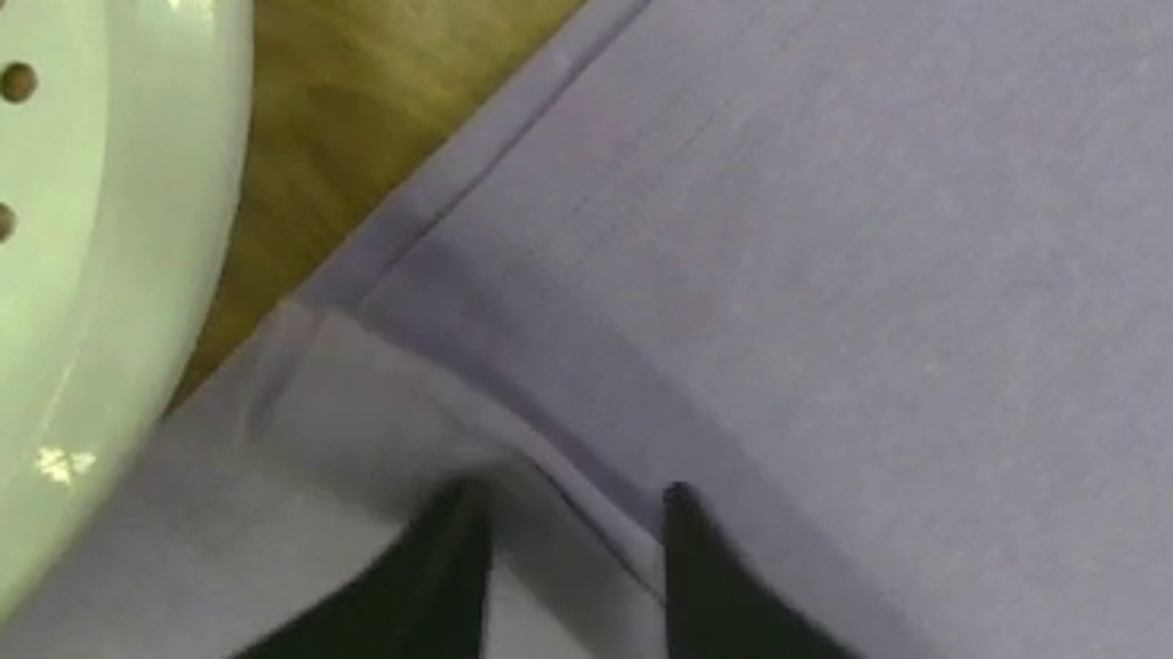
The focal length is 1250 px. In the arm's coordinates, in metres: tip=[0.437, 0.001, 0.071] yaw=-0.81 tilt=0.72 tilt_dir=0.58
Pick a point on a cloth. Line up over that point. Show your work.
Cloth: pixel (1073, 198)
Where the gripper would land: (532, 420)
Offset right in the image ~ 0.090 m
Offset up in the image ~ 0.035 m
Image right, in the arm's axes = (cos(yaw), sin(yaw)) = (cos(-0.81), sin(-0.81)) = (0.689, -0.724)
Image up, in the arm's axes = (-sin(yaw), cos(yaw)) = (0.724, 0.689)
Move = offset right * image right + offset up * image up = 0.090 * (0.689, -0.724) + 0.035 * (0.724, 0.689) = (0.087, -0.041) m
New position = tip + move = (0.437, 0.001) + (0.087, -0.041) = (0.524, -0.040) m
Length of the move = sqrt(0.087**2 + (-0.041)**2) = 0.096 m
Lined up already (within 0.02 m)? 0.096 >= 0.02, so no
